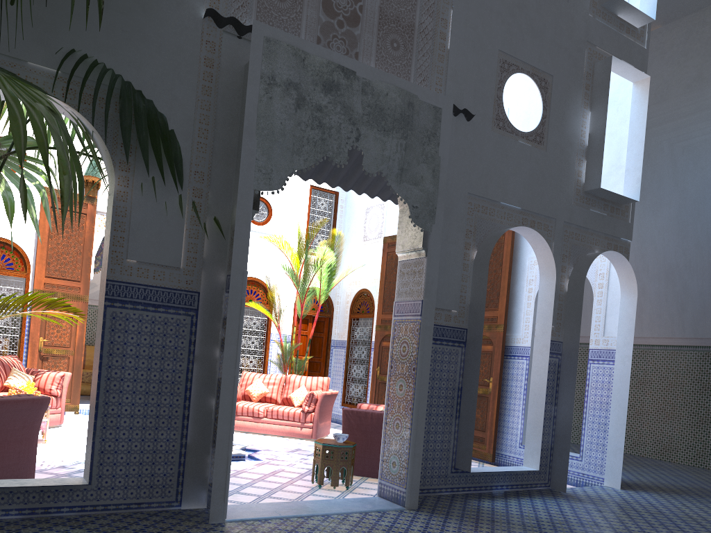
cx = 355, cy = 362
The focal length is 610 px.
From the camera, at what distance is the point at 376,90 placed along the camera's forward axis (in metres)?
3.25

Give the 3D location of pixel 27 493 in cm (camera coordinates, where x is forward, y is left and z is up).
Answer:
(272, 147, -58)

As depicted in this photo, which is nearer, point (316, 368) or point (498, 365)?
point (498, 365)

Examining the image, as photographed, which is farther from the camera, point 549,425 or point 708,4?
point 708,4

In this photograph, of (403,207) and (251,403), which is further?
(251,403)

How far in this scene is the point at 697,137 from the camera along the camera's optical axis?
689 cm

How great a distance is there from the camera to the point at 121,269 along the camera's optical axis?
2.88 meters

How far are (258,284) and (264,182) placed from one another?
5.36 m

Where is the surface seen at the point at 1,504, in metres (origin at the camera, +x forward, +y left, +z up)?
(2.67, 1.55, -0.62)

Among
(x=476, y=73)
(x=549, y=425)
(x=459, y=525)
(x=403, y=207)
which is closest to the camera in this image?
(x=459, y=525)

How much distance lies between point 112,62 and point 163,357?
1.39 metres

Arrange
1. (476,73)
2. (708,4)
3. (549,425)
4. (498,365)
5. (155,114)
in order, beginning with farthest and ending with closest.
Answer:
(708,4) > (498,365) > (549,425) > (476,73) > (155,114)

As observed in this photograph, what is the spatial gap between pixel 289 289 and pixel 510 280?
3.50 meters

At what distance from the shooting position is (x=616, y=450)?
15.9 feet

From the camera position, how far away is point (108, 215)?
2778 millimetres

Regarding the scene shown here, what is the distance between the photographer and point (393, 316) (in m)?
3.73

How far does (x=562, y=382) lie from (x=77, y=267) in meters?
5.43

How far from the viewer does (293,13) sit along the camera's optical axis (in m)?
3.28

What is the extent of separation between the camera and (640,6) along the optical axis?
15.9 ft

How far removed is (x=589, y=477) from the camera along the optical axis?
5116 millimetres

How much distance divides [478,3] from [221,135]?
2.07m

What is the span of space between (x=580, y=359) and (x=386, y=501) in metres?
5.24

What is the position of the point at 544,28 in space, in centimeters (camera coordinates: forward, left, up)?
(429, -133, 235)
